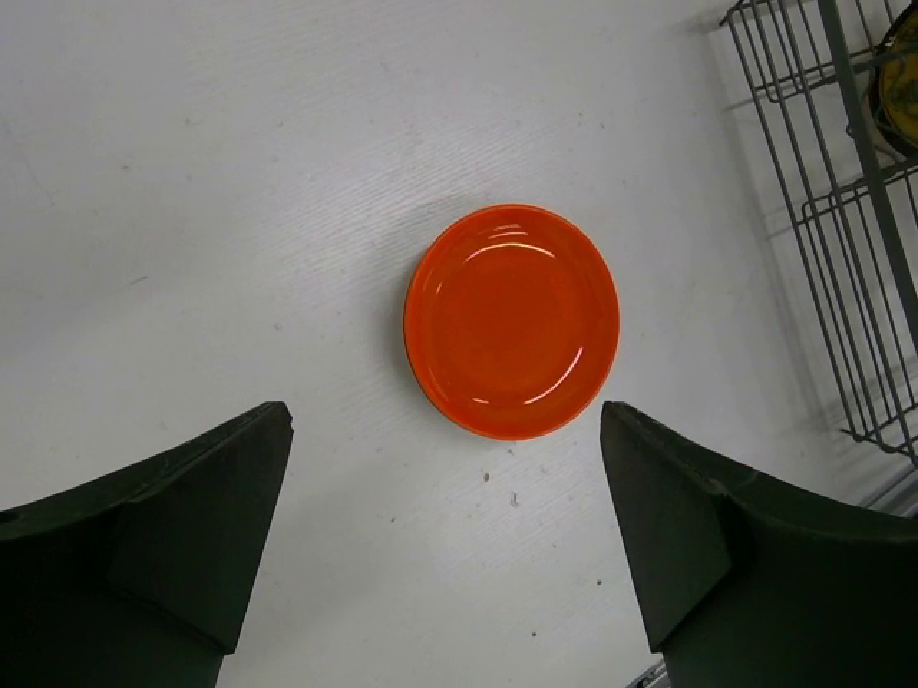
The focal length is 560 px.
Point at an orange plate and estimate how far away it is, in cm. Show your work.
Pixel: (511, 307)
Opposite edges: (512, 205), (512, 439)
Apparent size = 439 - 205 = 234 px
Real size ~ 14.9 cm
Distance from the camera = focal length * real size / apparent size = 560 * 14.9 / 234 = 35.7 cm
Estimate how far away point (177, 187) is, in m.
0.325
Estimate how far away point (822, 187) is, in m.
0.469
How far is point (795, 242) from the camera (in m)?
0.464
